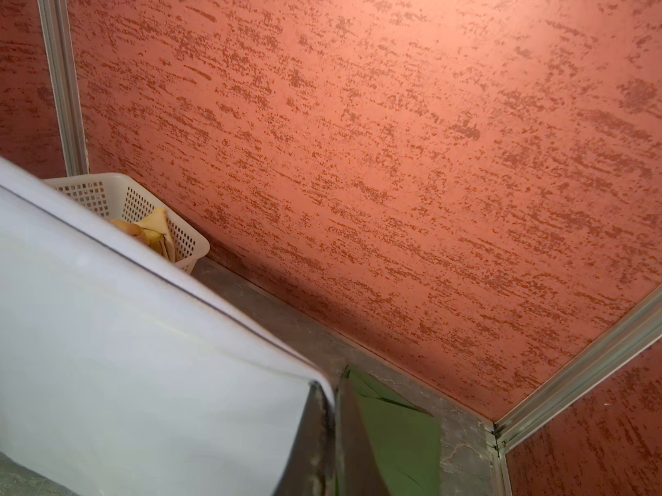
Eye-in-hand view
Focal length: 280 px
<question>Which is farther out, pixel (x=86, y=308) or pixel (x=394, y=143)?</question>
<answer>pixel (x=394, y=143)</answer>
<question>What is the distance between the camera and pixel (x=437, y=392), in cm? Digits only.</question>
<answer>62.2</answer>
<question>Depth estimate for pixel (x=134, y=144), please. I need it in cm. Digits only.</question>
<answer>64.8</answer>
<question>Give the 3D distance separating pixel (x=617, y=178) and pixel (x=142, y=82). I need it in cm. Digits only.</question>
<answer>84.1</answer>
